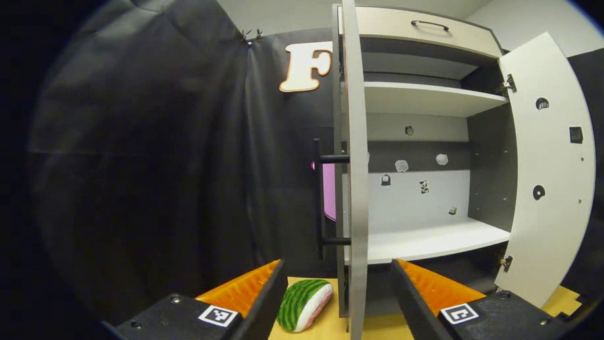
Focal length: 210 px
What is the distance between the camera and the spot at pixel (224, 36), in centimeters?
65.9 centimeters
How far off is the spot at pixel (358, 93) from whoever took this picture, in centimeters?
17.2 centimeters
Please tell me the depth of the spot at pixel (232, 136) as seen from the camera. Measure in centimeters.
80.8 centimeters
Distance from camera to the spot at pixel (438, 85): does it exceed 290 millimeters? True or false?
True
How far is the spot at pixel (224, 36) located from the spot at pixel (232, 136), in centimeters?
48.7 centimeters
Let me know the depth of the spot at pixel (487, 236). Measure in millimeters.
394 millimeters
